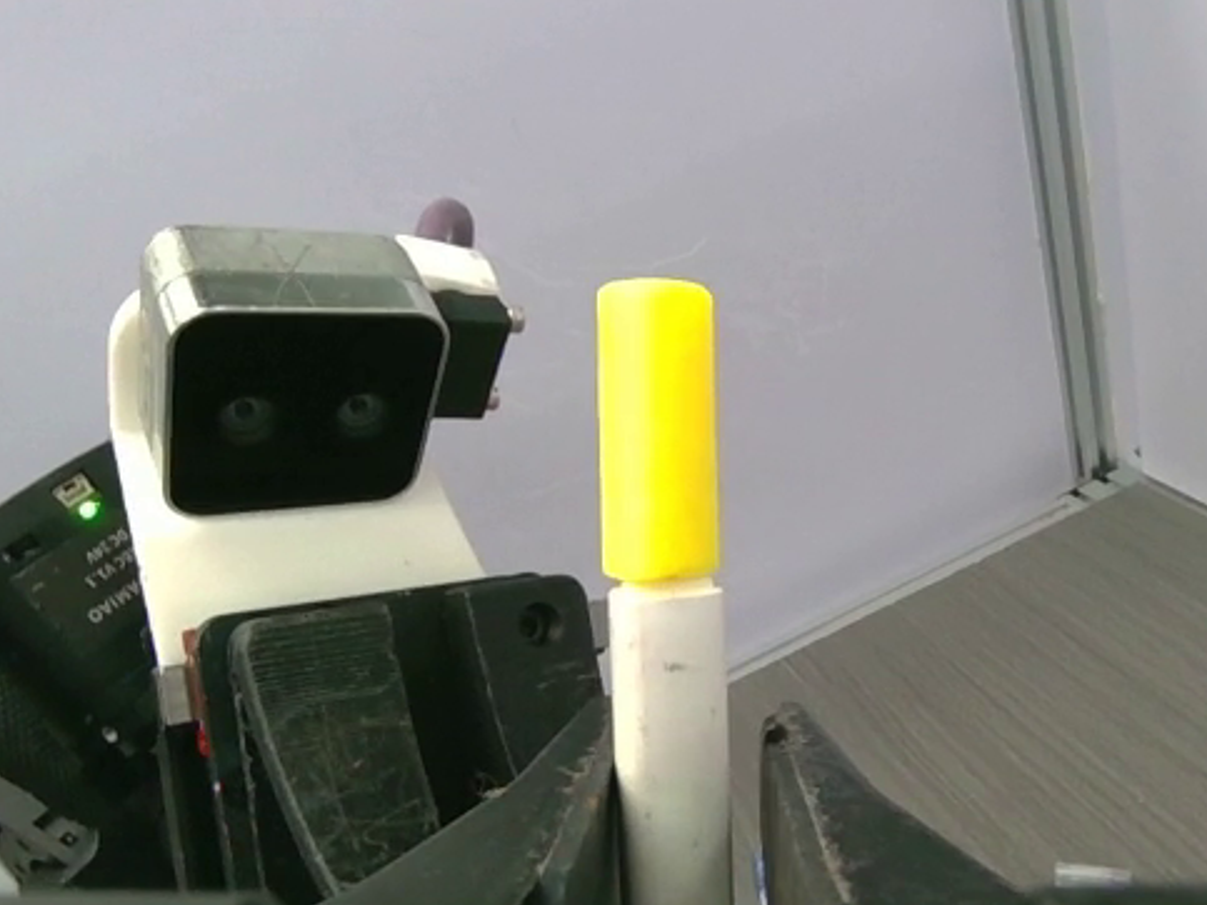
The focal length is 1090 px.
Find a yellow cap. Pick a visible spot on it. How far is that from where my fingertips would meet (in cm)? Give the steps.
Where the fingertips would meet: pixel (689, 722), depth: about 14.9 cm
Yellow cap: pixel (655, 313), depth: about 10.6 cm
Forward = object depth - fingertip depth = 10.6 - 14.9 = -4.3 cm
Right of the fingertips: about -0.2 cm
Down from the fingertips: about -4.5 cm
Distance = sqrt(forward^2 + right^2 + down^2) = sqrt((-4.3)^2 + (-0.2)^2 + (-4.5)^2) = 6.2 cm
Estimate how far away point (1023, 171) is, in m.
0.844
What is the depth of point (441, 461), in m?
0.781
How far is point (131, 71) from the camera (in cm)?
61.4
